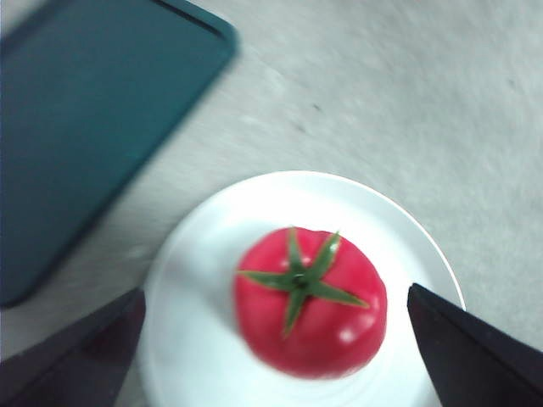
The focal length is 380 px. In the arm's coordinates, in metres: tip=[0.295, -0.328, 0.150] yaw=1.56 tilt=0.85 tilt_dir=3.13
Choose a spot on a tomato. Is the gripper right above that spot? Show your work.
Tomato: at (309, 302)
Spot straight below the gripper: (281, 330)
Gap right in the picture ≈ 0.013 m
Gap up in the picture ≈ 0.012 m
Picture right, in the arm's axes = (cos(yaw), sin(yaw)) = (cos(1.56), sin(1.56)) = (0.011, 1.000)
Picture up, in the arm's axes = (-sin(yaw), cos(yaw)) = (-1.000, 0.011)
Move = gap right * picture right + gap up * picture up = 0.013 * (0.011, 1.000) + 0.012 * (-1.000, 0.011) = (-0.012, 0.013) m
Target = tip + move = (0.295, -0.328) + (-0.012, 0.013) = (0.283, -0.315) m
Distance to move = sqrt((-0.012)^2 + 0.013^2) = 0.018 m
Lined up (within 0.02 m)? 0.018 < 0.02, so yes
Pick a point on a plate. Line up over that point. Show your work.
Plate: at (204, 247)
Spot straight below the gripper: (281, 330)
Gap right in the picture ≈ -0.050 m
Gap up in the picture ≈ 0.061 m
Picture right, in the arm's axes = (cos(yaw), sin(yaw)) = (cos(1.56), sin(1.56)) = (0.011, 1.000)
Picture up, in the arm's axes = (-sin(yaw), cos(yaw)) = (-1.000, 0.011)
Move = gap right * picture right + gap up * picture up = -0.050 * (0.011, 1.000) + 0.061 * (-1.000, 0.011) = (-0.062, -0.049) m
Target = tip + move = (0.295, -0.328) + (-0.062, -0.049) = (0.233, -0.377) m
Distance to move = sqrt((-0.062)^2 + (-0.049)^2) = 0.079 m
Lined up before moving (within 0.02 m)? 0.079 >= 0.02, so no
